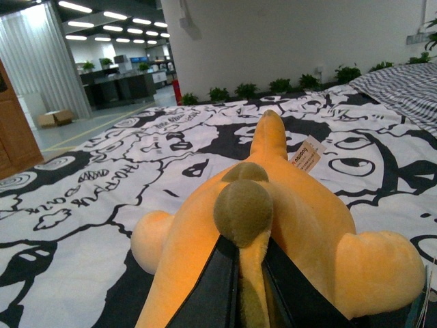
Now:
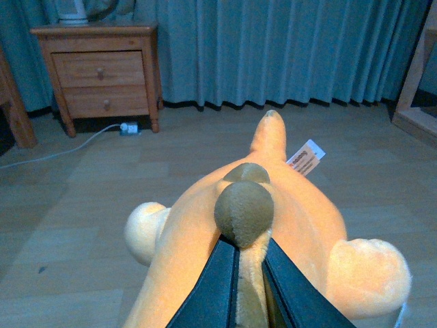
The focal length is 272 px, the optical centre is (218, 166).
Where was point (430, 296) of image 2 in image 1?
out of view
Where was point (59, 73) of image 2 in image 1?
hidden
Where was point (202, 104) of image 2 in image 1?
hidden
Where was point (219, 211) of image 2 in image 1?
moved
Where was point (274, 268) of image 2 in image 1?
on the gripper
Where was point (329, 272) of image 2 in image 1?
moved
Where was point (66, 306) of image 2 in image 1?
out of view
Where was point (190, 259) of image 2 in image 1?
moved
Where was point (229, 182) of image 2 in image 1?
moved
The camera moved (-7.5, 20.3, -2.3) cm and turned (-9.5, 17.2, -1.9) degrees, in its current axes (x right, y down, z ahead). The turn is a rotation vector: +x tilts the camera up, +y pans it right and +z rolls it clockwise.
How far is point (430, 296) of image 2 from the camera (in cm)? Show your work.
In image 1: out of view, so can't triangulate
Depth by eye ≈ 65.3 cm
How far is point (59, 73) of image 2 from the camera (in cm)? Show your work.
In image 1: hidden, so can't triangulate
Depth by eye ≈ 116.6 cm
